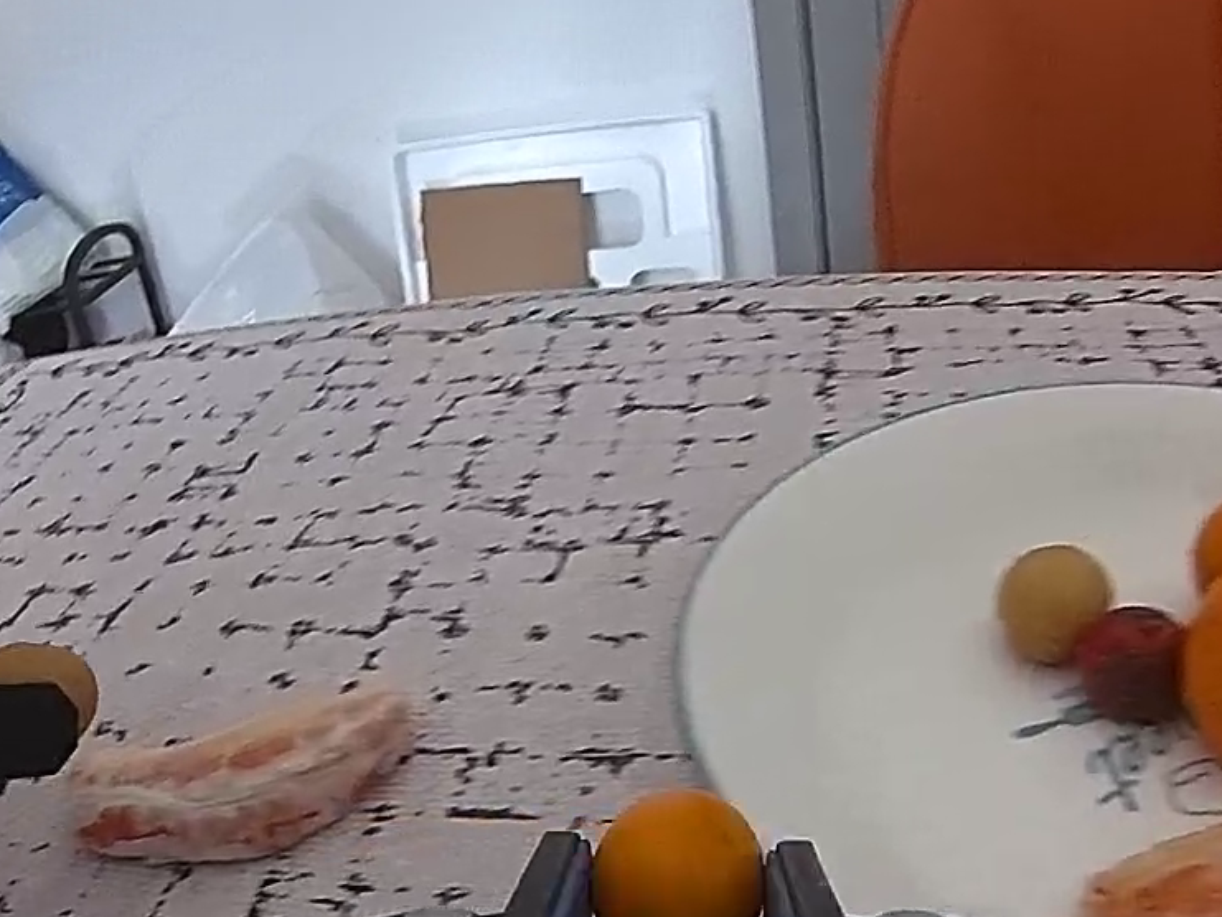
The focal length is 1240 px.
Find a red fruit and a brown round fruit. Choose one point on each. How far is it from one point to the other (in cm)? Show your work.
Red fruit: at (1132, 652), depth: about 24.2 cm
Brown round fruit: at (1049, 592), depth: about 26.0 cm
Gap across the image: about 1.8 cm
Depth gap = 26.0 - 24.2 = 1.8 cm
Straight-line distance = sqrt(gap across the image^2 + depth gap^2) = sqrt(1.8^2 + 1.8^2) = 2.5 cm
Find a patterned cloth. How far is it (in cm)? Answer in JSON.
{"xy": [472, 503], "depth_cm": 36.3}
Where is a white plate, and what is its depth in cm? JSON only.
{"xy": [858, 698], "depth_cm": 25.9}
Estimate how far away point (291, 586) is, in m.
0.33
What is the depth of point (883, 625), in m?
0.28
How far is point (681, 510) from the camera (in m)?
0.35
